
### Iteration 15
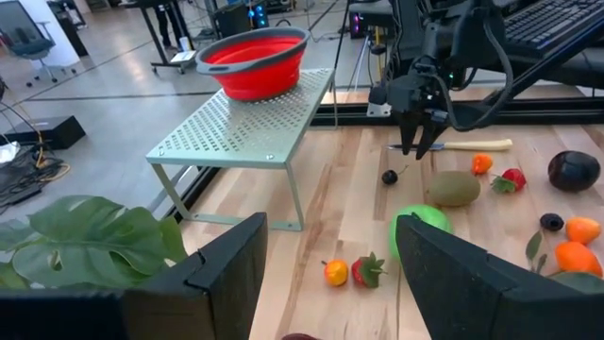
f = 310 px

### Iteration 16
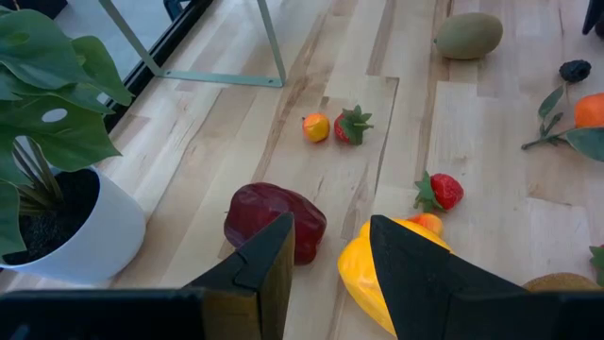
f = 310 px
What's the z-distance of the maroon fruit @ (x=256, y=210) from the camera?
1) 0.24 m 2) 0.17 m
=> 1) 0.24 m
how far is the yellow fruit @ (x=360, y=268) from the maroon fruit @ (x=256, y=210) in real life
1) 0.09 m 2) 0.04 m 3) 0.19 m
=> 1) 0.09 m
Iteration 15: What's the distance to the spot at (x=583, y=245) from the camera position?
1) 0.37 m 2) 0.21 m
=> 1) 0.37 m
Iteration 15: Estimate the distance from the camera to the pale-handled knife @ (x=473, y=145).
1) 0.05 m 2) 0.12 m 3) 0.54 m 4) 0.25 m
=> 3) 0.54 m
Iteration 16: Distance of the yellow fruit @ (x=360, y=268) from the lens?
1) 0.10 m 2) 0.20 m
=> 2) 0.20 m
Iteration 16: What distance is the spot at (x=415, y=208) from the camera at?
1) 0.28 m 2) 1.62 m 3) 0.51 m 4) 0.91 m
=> 1) 0.28 m
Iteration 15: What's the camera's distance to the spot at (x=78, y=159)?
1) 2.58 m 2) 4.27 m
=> 1) 2.58 m
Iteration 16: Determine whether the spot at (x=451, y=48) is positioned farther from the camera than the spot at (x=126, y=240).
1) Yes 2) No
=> 1) Yes
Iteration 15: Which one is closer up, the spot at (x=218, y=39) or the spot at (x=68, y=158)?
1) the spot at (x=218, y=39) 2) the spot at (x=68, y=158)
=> 2) the spot at (x=68, y=158)
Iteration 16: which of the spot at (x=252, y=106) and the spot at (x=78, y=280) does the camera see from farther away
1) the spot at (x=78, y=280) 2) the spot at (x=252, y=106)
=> 2) the spot at (x=252, y=106)
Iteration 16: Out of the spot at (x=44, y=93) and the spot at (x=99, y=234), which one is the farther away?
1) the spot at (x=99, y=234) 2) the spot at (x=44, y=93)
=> 1) the spot at (x=99, y=234)
